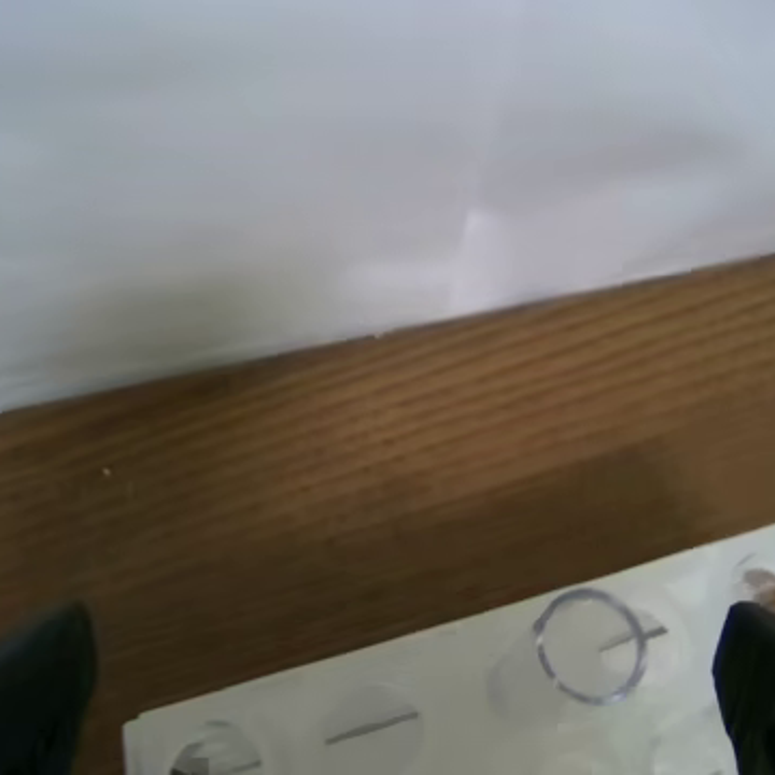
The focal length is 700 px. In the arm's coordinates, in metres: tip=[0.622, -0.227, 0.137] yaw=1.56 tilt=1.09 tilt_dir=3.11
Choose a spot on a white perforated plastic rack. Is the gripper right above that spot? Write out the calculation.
White perforated plastic rack: pixel (468, 672)
Going straight down, the gripper lands at: (395, 716)
Gap right in the picture ≈ 0.014 m
Gap up in the picture ≈ 0.009 m
Picture right, in the arm's axes = (cos(yaw), sin(yaw)) = (cos(1.56), sin(1.56)) = (0.011, 1.000)
Picture up, in the arm's axes = (-sin(yaw), cos(yaw)) = (-1.000, 0.011)
Move = gap right · picture right + gap up · picture up = 0.014 · (0.011, 1.000) + 0.009 · (-1.000, 0.011) = (-0.009, 0.014) m
Target = tip + move = (0.622, -0.227) + (-0.009, 0.014) = (0.613, -0.213) m
Distance to move = √((-0.009)² + 0.014²) = 0.017 m
Lined up (within 0.02 m)? 0.017 < 0.02, so yes
